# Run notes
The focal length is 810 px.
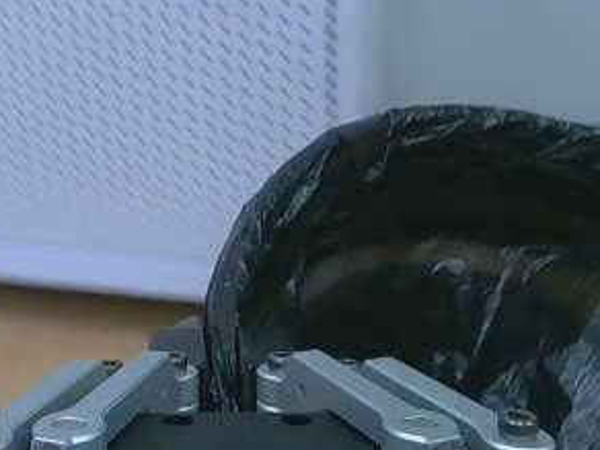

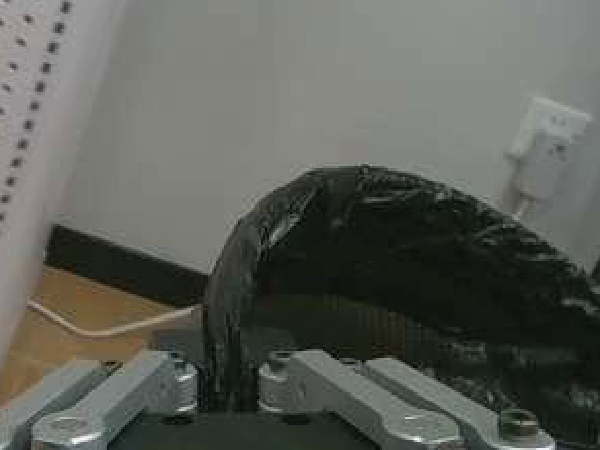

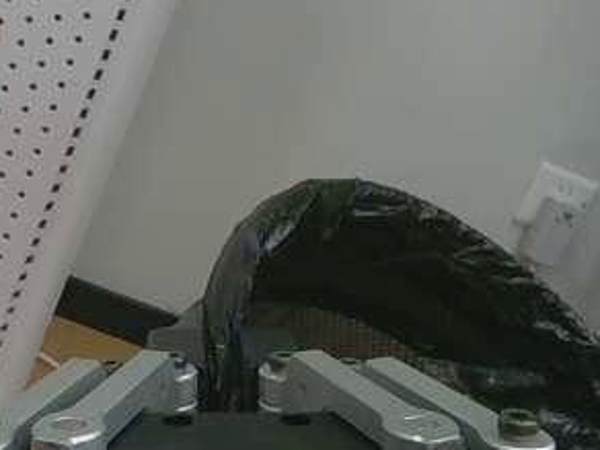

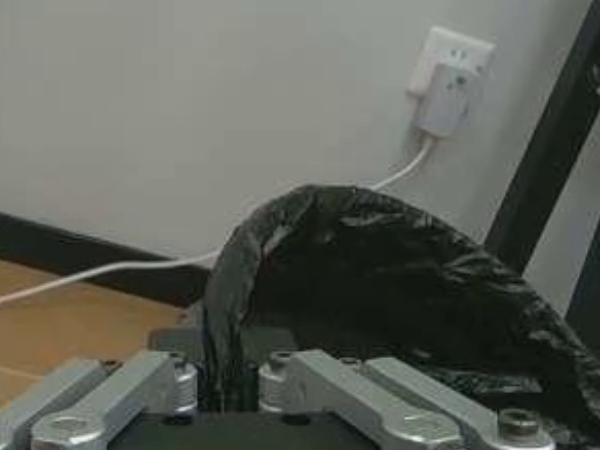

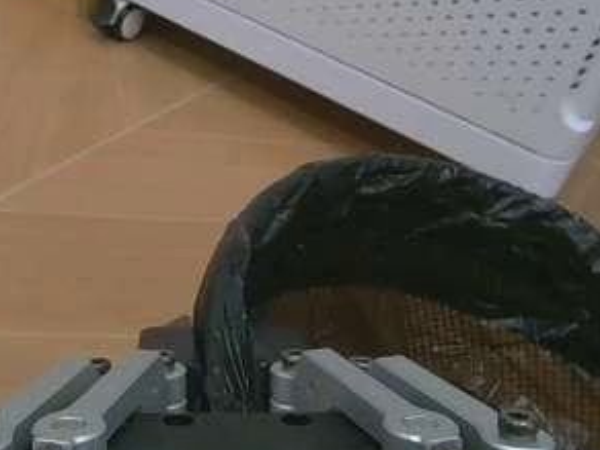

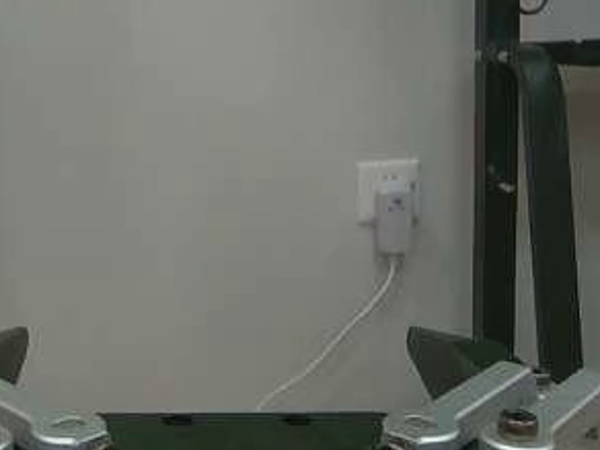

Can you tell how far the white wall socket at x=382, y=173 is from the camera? 1135 mm.
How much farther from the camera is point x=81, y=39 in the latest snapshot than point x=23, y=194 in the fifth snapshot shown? 334 mm.
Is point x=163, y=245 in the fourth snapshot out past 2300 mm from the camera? Nope.
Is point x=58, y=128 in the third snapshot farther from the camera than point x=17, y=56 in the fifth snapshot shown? Nope.
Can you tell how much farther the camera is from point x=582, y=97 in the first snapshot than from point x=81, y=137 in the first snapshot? 417 mm.
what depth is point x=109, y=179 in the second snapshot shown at 1012 mm.
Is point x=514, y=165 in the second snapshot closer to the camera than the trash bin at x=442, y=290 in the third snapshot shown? Nope.
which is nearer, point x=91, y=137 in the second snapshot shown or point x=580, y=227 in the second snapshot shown Point x=91, y=137 in the second snapshot shown.
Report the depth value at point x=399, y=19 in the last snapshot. 1095 mm.
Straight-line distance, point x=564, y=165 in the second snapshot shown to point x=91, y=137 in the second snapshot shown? 589 mm.
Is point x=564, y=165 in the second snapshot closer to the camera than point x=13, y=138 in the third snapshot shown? Nope.
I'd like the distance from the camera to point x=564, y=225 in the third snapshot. 1096 mm.
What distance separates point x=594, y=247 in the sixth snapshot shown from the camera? 1231 mm.
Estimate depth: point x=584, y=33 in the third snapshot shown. 1060 mm.
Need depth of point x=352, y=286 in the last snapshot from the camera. 1173 mm.
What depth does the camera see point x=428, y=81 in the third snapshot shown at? 1053 mm.
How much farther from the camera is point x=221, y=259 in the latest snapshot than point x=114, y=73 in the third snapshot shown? 604 mm.
